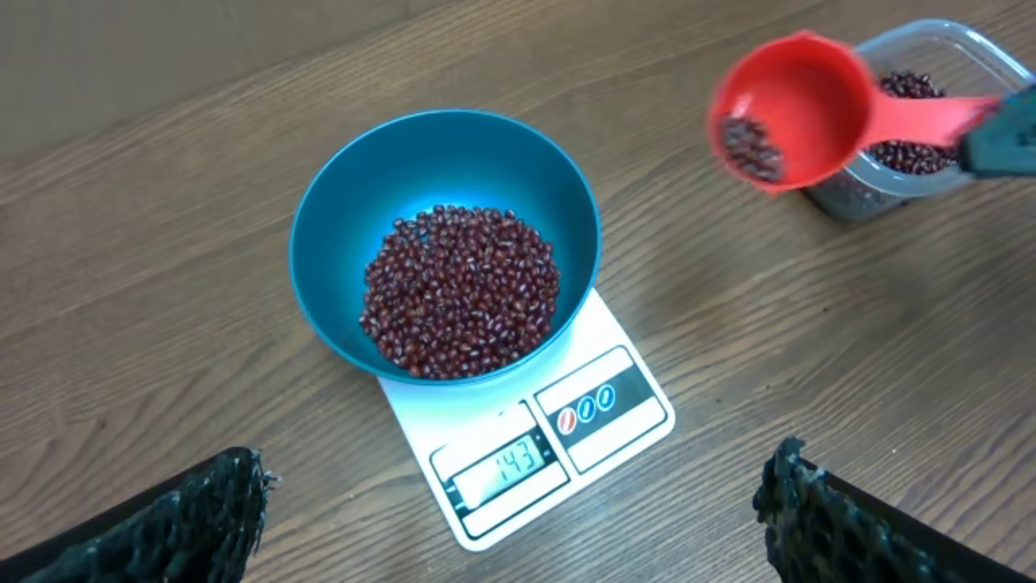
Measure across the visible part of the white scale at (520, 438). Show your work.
Real size ≈ 15.2 cm
Edges: (422, 469), (637, 352)
Apparent size = √((637 - 422)² + (469 - 352)²) = 245 px
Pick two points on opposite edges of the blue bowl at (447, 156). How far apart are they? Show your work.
Real size ≈ 16.6 cm
Edges: (290, 247), (601, 247)
Apparent size = 601 - 290 = 311 px
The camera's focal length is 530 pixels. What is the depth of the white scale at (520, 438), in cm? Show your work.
Depth = focal length · real size / apparent size = 530 · 15.2 / 245 = 32.9 cm
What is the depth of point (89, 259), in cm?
39.5
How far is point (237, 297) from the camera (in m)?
0.38
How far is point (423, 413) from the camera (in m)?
0.32
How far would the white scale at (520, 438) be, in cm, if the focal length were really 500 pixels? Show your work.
Depth = focal length · real size / apparent size = 500 · 15.2 / 245 = 31.0 cm
